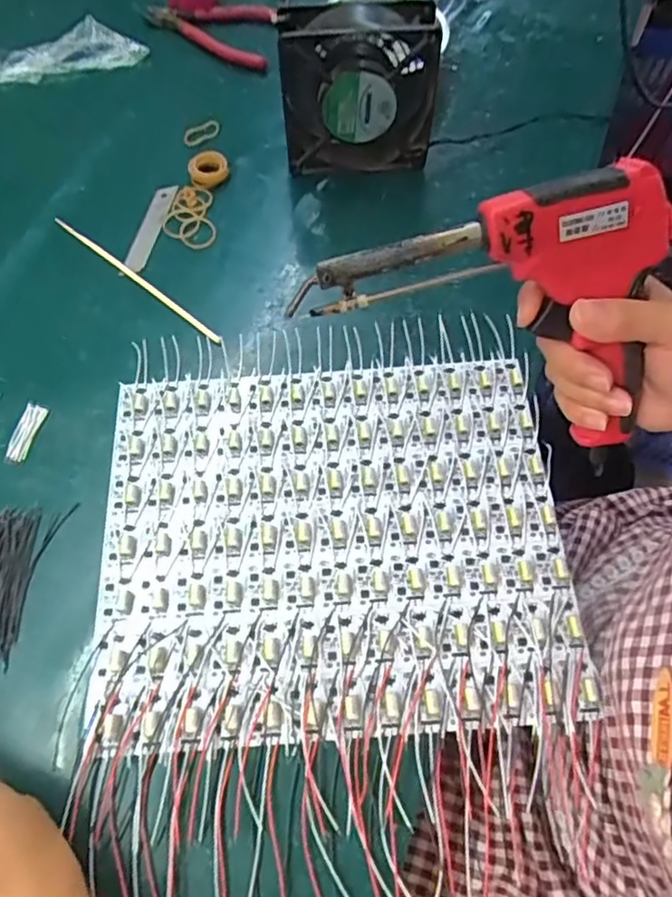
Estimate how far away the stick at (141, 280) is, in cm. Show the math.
Edges: (54, 218), (221, 344)
Physical size ≈ 16.8 cm
Size in pixels = √((221 - 54)² + (344 - 218)²) = 209 px
Focal length ≈ 620 px
Distance from the camera = focal length × physical size / size in pixels = 620 × 16.8 / 209 = 49.8 cm
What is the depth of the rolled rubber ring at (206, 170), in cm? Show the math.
Edges: (187, 170), (230, 170)
Physical size ≈ 3.7 cm
Size in pixels = 230 - 187 = 43 px
Distance from the camera = focal length × physical size / size in pixels = 620 × 3.7 / 43 = 53.3 cm
